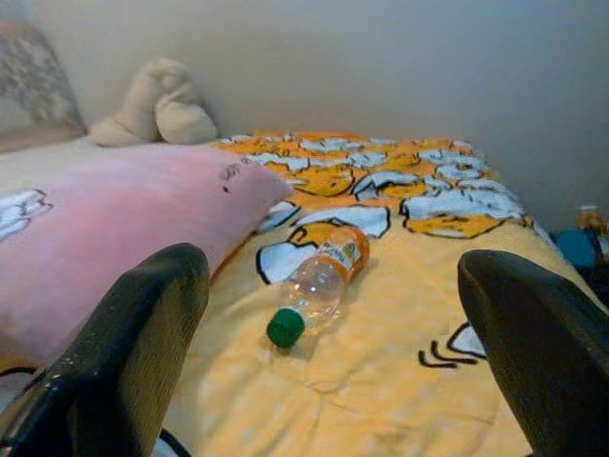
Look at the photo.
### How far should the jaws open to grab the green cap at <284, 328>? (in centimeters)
2.8

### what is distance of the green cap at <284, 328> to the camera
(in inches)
13.3

